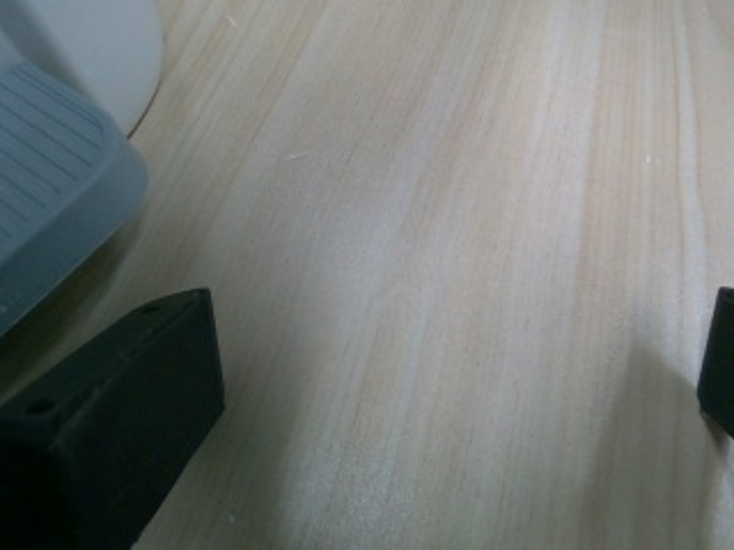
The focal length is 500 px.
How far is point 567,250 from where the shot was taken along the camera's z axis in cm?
10.8

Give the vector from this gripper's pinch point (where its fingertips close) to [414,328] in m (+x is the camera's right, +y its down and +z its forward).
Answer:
(-0.010, 0.004, -0.010)

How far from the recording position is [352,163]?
0.404ft

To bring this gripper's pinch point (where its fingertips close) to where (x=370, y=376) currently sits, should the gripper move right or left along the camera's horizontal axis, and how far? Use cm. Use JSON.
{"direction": "left", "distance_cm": 1.9}

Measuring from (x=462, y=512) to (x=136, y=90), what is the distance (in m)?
0.119

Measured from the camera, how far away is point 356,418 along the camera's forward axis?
0.095 meters

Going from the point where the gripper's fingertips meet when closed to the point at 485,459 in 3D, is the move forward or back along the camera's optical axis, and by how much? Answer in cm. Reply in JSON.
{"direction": "back", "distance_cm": 2.2}

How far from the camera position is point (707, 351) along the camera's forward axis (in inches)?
3.08

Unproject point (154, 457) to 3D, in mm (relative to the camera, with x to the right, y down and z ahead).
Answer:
(-29, 25, 71)

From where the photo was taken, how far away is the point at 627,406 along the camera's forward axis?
3.63 inches

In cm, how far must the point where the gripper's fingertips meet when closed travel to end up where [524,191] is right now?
3.3

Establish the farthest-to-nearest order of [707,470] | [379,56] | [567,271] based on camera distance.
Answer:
[379,56], [567,271], [707,470]

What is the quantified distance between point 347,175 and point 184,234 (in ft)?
0.131

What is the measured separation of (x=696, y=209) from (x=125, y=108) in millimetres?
137

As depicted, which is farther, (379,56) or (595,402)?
(379,56)

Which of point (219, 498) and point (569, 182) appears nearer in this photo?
point (219, 498)

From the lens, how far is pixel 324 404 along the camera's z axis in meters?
0.097

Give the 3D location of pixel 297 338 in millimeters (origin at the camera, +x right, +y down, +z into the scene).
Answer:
(-14, 13, 104)

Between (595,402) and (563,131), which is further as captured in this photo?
(563,131)

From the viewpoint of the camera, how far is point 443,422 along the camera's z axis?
0.094m

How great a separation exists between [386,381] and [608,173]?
7.4cm

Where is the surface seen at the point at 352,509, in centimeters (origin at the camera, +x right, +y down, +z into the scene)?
(-0.2, 4.2, 8.8)

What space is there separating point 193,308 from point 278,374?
0.027 metres

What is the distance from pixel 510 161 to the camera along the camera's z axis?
4.74 inches

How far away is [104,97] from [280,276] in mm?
54

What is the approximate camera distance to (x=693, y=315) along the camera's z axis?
0.099m

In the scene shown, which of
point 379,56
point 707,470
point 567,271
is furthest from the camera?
point 379,56
